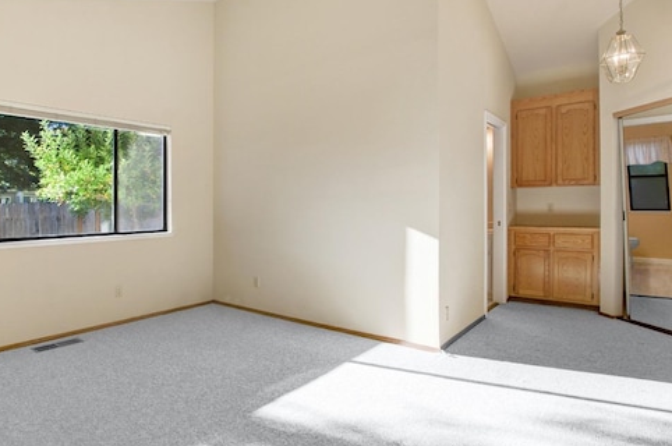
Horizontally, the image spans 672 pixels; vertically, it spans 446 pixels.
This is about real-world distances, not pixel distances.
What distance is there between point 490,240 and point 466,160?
1707mm

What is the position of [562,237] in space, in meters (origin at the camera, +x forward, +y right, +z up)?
(5.71, 2.67, -0.17)

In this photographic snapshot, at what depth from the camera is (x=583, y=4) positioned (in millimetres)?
4947

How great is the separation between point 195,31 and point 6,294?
3522mm

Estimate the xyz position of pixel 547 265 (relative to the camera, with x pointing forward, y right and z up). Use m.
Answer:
(5.81, 2.54, -0.51)

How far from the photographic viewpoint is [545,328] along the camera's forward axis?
478 cm

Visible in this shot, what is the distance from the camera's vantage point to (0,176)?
146 inches

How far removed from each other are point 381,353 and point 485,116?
2.82 metres

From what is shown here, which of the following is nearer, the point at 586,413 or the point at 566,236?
the point at 586,413

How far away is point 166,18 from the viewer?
4.92m

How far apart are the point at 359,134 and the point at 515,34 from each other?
105 inches

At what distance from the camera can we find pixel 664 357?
3.96 metres

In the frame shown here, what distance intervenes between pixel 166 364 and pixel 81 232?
1816mm

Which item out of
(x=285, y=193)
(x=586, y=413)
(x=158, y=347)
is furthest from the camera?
(x=285, y=193)

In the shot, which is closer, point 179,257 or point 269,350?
point 269,350

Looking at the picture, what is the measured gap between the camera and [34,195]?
3.98 metres

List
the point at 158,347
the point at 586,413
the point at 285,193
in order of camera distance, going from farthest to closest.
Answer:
the point at 285,193 → the point at 158,347 → the point at 586,413

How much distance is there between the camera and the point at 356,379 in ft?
10.8

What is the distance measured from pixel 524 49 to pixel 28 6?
17.8 ft

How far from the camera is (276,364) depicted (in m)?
3.55

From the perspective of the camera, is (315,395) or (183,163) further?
(183,163)

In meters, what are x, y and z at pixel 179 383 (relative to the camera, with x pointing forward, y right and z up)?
(3.10, -1.10, -1.12)

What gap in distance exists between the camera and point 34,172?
3980 mm
